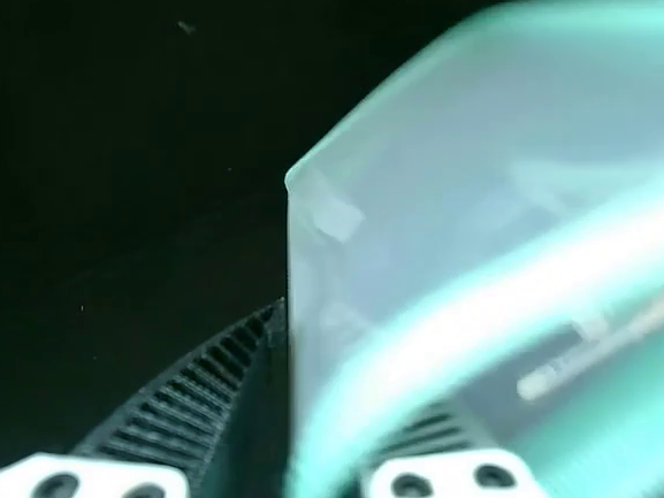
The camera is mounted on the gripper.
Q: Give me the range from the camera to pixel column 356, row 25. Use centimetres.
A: 26.0
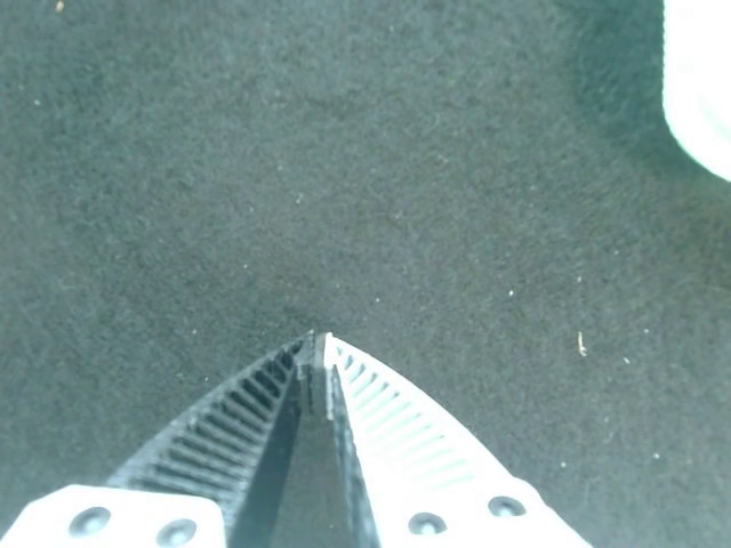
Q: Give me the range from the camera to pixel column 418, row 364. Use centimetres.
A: 16.5
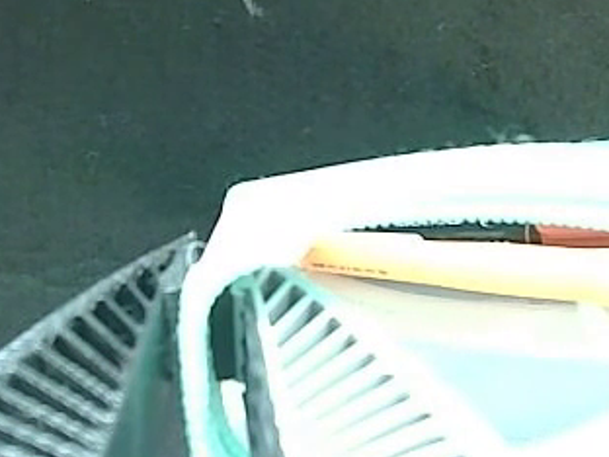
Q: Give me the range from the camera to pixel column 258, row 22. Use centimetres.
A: 22.8
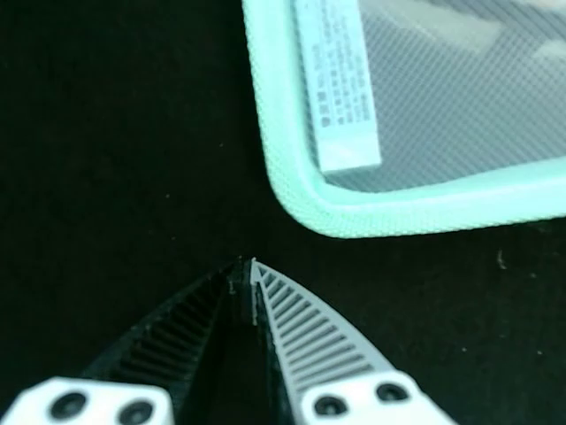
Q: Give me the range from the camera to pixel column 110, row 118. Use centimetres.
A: 15.2
